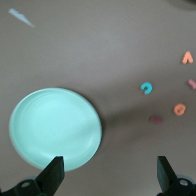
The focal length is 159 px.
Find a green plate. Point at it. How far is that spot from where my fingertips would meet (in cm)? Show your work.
Where the fingertips would meet: pixel (110, 159), depth ≈ 16.4 cm
Green plate: pixel (54, 128), depth ≈ 36.7 cm
Forward = object depth - fingertip depth = 36.7 - 16.4 = 20.3 cm
Right of the fingertips ≈ -14.4 cm
Down from the fingertips ≈ 0.5 cm
Total distance = √(forward² + right² + down²) = √(20.3² + (-14.4)² + 0.5²) = 24.9 cm
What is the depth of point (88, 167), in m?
0.398
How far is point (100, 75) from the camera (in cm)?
35.5
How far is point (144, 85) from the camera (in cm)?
36.0
